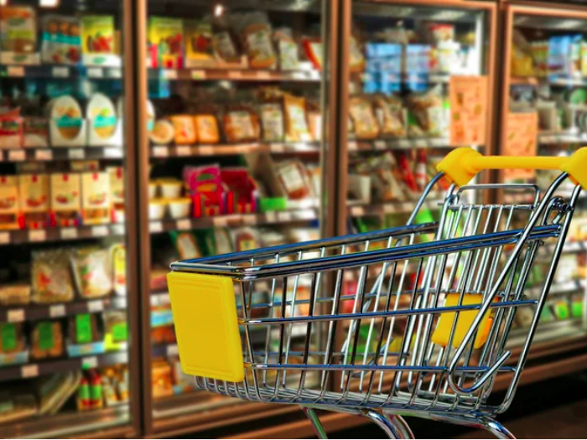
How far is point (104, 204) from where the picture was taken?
2.75 meters

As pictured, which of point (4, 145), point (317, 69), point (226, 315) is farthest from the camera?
point (317, 69)

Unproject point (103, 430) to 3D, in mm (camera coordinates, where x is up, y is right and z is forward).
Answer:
(-783, -706, 2617)

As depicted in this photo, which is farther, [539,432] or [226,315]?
[539,432]

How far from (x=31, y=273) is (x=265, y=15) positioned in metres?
1.47

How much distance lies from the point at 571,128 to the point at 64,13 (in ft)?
8.98

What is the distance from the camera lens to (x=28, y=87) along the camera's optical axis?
8.83 ft

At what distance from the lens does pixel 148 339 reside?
263cm

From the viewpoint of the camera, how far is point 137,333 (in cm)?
263

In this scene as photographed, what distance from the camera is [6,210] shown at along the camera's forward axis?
258 cm

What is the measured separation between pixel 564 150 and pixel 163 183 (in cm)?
242

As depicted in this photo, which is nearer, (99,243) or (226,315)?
(226,315)

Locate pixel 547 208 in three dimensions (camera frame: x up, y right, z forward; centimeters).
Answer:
(2, 39, 113)

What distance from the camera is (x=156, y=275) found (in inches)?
114

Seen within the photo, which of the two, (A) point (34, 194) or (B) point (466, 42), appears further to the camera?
(B) point (466, 42)

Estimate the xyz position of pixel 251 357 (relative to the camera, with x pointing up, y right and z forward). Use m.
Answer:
(-0.20, -0.06, 1.02)

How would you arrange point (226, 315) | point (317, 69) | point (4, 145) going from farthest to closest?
point (317, 69), point (4, 145), point (226, 315)

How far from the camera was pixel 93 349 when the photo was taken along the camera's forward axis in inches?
110

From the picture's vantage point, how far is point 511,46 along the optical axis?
3812 millimetres

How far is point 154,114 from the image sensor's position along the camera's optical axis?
9.46ft

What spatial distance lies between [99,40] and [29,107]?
1.21 feet

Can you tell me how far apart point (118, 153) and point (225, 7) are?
860 millimetres

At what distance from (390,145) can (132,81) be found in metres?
1.29
